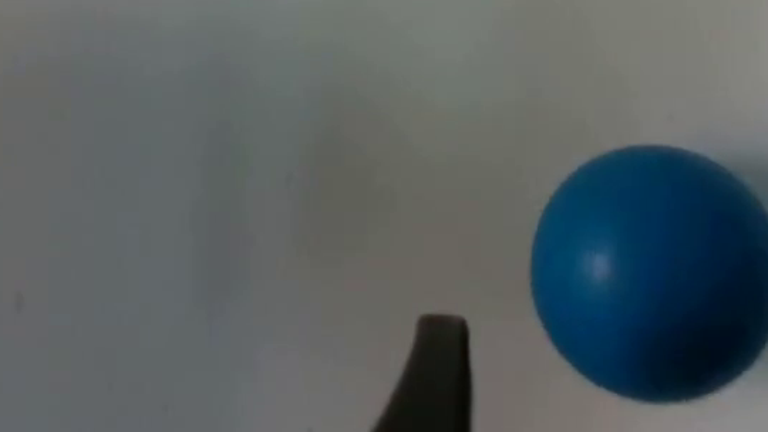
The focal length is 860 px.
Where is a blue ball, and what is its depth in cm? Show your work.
Location: (657, 270)
Edge pixels: (657, 147), (657, 402)
Apparent size = 402 - 147 = 255 px
Actual size ≈ 4.5 cm
Depth = focal length · actual size / apparent size = 860 · 4.5 / 255 = 15.2 cm
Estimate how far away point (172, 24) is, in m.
0.197
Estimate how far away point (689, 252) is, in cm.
14.7
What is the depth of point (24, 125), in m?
0.203
